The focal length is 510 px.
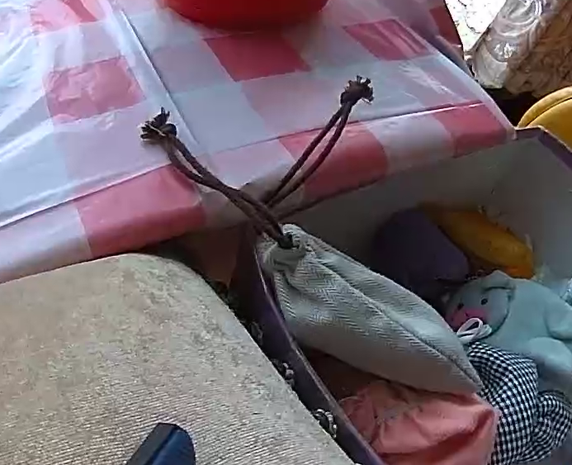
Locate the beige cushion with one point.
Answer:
(73,464)

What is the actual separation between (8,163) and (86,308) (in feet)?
0.394

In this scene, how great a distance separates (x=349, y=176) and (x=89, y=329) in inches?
6.61

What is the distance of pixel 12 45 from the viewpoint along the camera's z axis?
0.970 ft

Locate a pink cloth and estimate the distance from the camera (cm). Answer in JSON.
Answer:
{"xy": [427, 431], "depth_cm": 21.9}

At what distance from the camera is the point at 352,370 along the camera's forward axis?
0.246 meters

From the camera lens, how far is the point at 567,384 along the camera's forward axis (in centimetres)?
28.2

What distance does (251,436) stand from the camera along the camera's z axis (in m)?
0.130

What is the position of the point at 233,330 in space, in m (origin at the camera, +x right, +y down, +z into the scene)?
(-0.020, 0.035, 0.184)

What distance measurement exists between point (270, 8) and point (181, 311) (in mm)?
238

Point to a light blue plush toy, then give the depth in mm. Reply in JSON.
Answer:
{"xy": [522, 320], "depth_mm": 324}

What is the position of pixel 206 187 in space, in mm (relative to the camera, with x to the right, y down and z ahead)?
(-38, -22, 241)

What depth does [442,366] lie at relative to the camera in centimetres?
22.1

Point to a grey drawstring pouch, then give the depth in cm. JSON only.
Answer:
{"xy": [361, 311], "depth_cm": 21.9}

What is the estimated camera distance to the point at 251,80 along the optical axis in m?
0.303

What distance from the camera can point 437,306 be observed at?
1.195 feet

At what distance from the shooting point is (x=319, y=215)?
1.027 ft

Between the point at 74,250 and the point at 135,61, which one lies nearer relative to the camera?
the point at 74,250

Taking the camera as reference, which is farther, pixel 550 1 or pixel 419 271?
pixel 550 1

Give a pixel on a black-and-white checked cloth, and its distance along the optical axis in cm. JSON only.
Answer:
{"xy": [522, 406], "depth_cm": 25.5}

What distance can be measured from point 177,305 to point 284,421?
0.197ft

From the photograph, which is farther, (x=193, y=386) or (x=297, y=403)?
(x=297, y=403)
